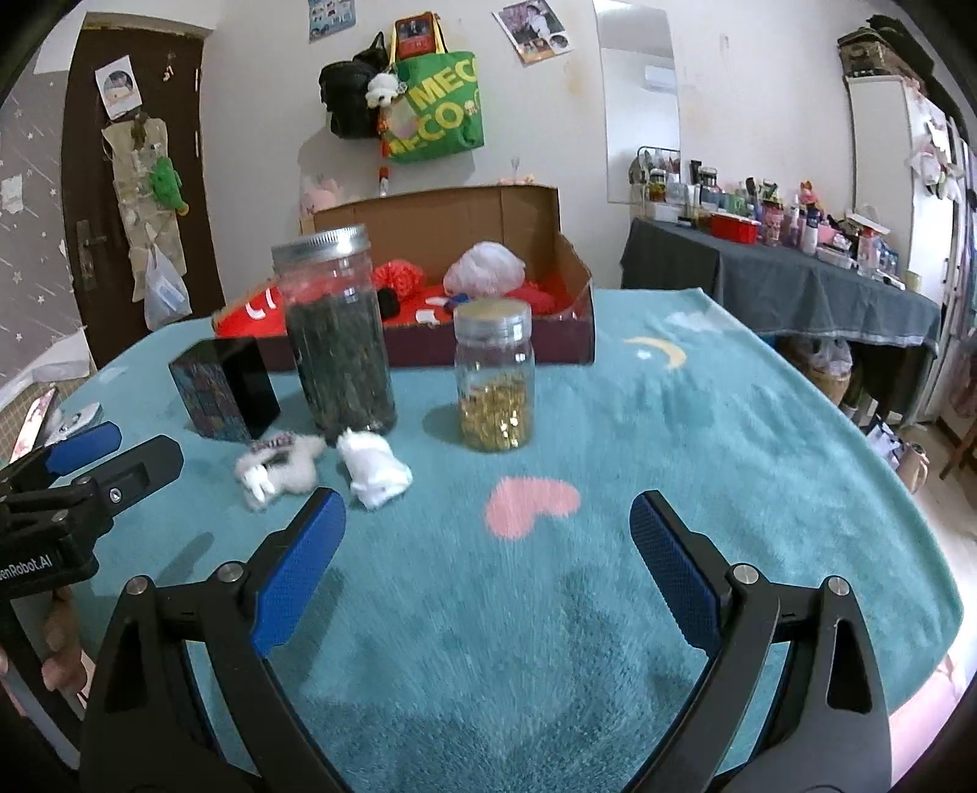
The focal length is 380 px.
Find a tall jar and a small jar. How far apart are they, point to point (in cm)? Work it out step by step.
Tall jar: pixel (323, 271), depth ≈ 17.2 cm
Small jar: pixel (493, 329), depth ≈ 17.9 cm
Offset across the image ≈ 9.1 cm
Depth offset = 17.9 − 17.2 = 0.7 cm
Distance = √(offset across the image² + depth offset²) = √(9.1² + 0.7²) = 9.1 cm
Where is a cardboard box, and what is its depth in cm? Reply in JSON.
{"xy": [428, 229], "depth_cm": 49.0}
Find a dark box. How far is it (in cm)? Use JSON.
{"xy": [221, 378], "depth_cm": 20.2}
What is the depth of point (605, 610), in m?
0.122
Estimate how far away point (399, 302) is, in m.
0.417
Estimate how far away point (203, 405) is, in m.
0.218
